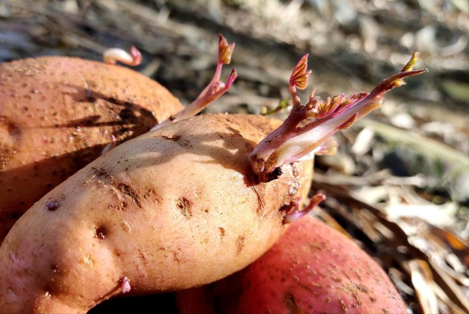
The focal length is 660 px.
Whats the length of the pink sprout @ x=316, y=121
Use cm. around 5.0 cm
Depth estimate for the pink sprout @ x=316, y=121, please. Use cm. 16.6 cm or so.
